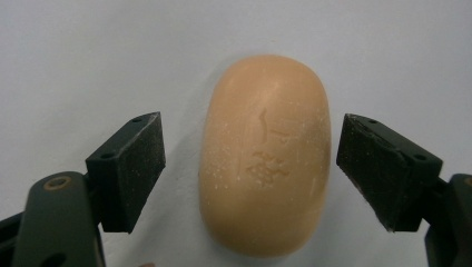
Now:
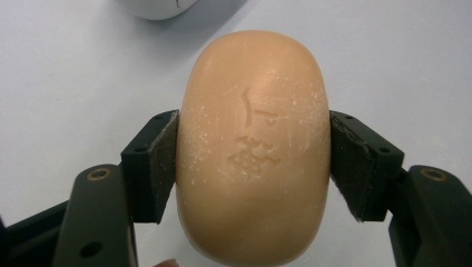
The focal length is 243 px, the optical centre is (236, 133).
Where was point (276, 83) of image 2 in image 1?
moved
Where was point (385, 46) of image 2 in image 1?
out of view
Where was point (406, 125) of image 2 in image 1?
out of view
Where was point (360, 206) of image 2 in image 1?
on the gripper
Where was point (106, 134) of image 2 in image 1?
out of view
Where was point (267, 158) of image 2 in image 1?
moved
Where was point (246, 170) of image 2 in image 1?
moved
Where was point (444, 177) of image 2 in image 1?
on the gripper
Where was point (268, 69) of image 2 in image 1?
moved
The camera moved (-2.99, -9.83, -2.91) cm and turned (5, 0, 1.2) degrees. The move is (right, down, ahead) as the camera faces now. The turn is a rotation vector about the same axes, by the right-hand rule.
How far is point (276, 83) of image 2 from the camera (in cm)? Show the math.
In image 1: it moved, so can't triangulate
Estimated depth ≈ 7.9 cm
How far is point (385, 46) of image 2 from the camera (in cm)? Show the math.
In image 1: out of view, so can't triangulate
Estimated depth ≈ 20.2 cm
